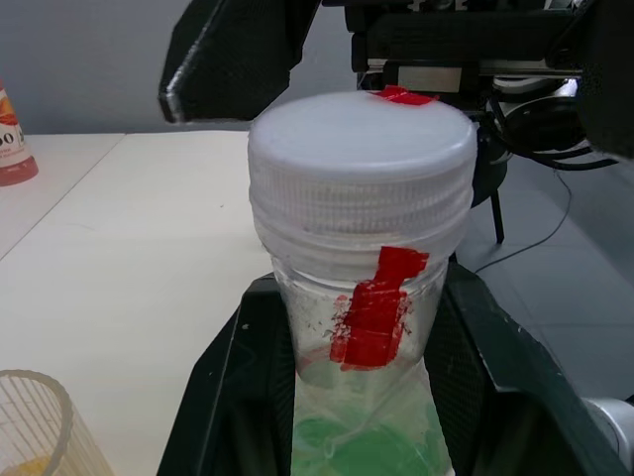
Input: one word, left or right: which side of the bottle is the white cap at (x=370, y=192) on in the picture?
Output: right
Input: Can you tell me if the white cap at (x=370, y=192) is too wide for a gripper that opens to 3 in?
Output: no
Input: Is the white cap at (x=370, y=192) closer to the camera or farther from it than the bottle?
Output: closer
